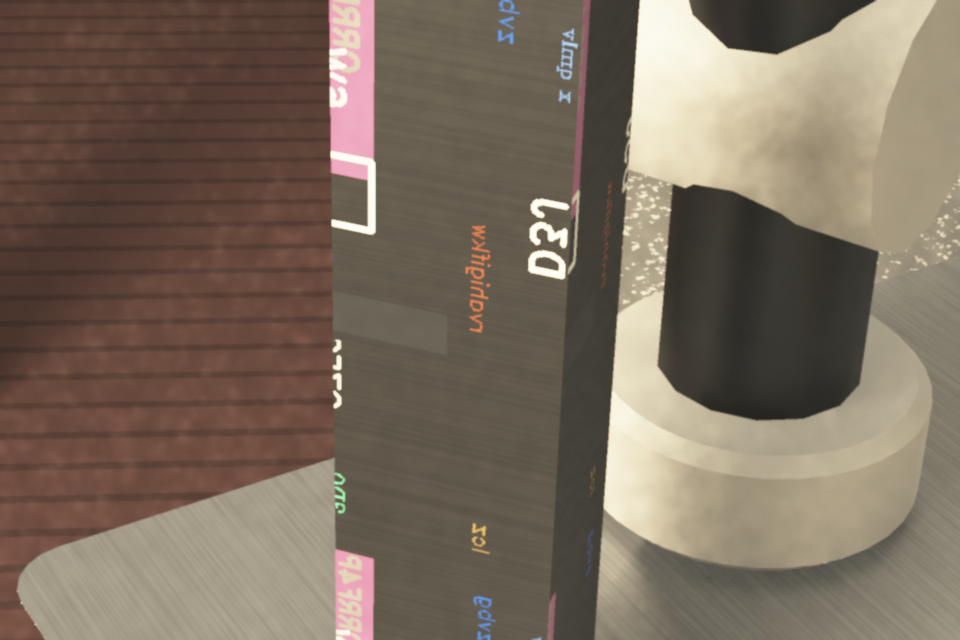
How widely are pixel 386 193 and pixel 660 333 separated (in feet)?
0.554

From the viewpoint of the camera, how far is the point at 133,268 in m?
2.357

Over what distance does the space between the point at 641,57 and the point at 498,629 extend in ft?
0.454

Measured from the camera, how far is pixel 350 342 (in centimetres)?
41.2

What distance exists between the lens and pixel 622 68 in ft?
1.294

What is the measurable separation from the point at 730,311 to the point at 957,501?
9.3 cm

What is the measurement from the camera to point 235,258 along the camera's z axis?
2.380 metres

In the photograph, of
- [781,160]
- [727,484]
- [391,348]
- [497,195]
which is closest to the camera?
[497,195]

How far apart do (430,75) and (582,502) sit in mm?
104

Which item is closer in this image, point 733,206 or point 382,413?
point 382,413

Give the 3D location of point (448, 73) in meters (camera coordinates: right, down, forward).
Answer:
(-0.005, -0.042, 0.375)

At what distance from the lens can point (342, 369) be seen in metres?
0.416

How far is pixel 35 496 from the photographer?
6.600ft

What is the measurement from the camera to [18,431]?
2097mm

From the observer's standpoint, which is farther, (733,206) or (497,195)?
(733,206)

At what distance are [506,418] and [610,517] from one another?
0.154m

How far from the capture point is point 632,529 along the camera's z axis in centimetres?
54.5

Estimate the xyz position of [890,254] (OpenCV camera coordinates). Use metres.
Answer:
(0.126, -0.020, 0.672)

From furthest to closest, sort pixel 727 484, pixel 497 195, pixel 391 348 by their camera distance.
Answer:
pixel 727 484
pixel 391 348
pixel 497 195

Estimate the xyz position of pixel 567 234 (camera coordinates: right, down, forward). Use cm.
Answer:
(1.5, -1.5, 38.3)

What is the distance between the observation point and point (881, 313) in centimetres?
64.3

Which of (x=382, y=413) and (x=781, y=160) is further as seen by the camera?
(x=781, y=160)

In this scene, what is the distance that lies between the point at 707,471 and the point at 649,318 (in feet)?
0.203
